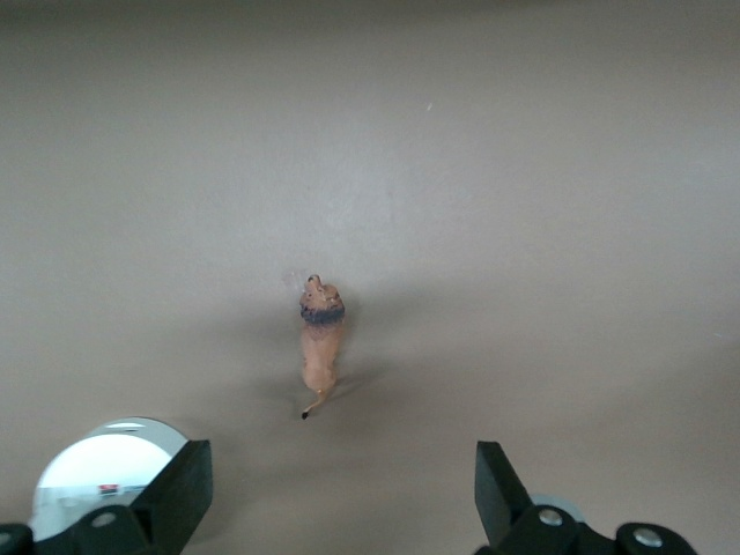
| sideways offset of the statue from fingertips | left: 2.9 cm |
| forward fingertip travel left to the statue | 17.2 cm |
